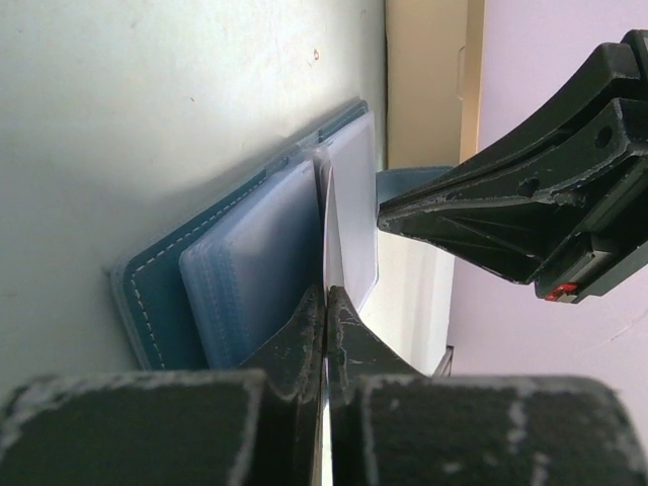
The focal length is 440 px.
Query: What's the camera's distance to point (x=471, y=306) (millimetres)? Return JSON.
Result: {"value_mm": 709}
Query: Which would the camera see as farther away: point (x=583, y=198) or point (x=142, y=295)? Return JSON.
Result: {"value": "point (x=583, y=198)"}
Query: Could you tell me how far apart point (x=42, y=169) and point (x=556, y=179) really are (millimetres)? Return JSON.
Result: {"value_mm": 158}
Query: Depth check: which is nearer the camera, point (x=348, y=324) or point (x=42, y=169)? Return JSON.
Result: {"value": "point (x=42, y=169)"}
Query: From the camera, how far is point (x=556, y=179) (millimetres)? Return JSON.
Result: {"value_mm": 158}
